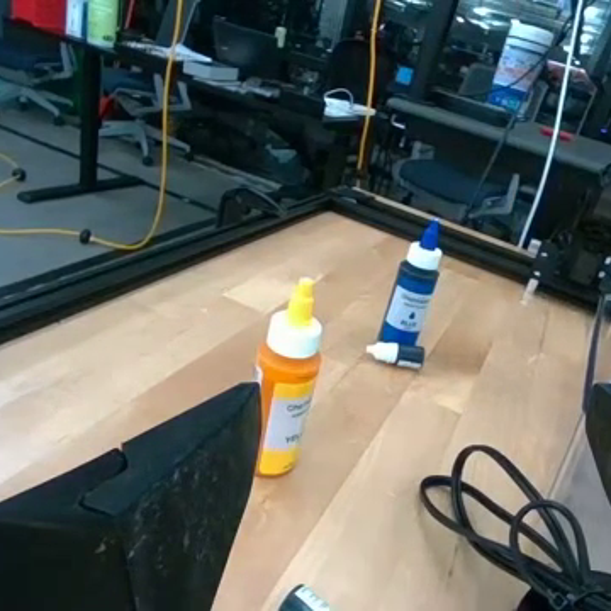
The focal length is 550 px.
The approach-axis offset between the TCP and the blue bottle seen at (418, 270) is 34cm.
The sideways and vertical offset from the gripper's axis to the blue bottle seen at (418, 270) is 3cm to the right and 7cm down.
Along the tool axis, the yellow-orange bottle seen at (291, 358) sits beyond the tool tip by 17cm.
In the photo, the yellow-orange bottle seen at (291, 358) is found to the left of the gripper.
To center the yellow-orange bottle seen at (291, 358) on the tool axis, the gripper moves 5cm to the left and 7cm down.
